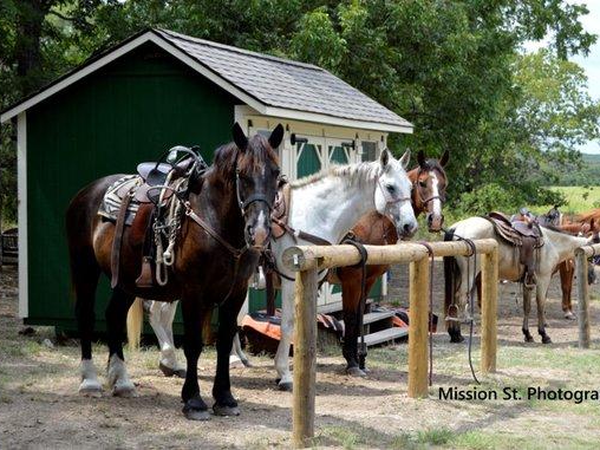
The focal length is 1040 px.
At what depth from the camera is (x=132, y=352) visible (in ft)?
33.2

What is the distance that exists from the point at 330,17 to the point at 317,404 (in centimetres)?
1152

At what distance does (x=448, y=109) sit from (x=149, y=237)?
1210 cm

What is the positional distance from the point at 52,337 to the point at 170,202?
471cm

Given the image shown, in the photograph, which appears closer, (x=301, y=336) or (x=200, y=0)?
(x=301, y=336)

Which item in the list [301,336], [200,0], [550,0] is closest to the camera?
[301,336]

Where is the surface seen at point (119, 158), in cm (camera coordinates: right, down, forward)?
(-193, -71, 1115)

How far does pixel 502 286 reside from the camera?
21.2 meters

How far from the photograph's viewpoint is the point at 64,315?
37.0 feet

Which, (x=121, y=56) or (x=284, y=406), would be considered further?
(x=121, y=56)

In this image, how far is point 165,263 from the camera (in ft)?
23.9

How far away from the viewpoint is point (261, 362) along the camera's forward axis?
33.1ft

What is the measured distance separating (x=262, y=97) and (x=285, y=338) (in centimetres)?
279

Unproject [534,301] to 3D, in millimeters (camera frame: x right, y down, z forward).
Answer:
(3860, 1264, 17172)

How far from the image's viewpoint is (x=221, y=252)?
23.2 ft

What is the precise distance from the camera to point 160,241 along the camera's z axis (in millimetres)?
7402

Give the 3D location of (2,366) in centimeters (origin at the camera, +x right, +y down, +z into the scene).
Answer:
(-268, 128, 942)

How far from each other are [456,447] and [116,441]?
2098 mm

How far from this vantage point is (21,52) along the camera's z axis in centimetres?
1895

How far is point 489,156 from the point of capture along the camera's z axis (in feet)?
90.9

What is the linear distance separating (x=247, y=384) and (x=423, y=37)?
10.6 m

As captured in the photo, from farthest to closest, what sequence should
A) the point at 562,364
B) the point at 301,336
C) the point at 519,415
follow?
the point at 562,364 → the point at 519,415 → the point at 301,336
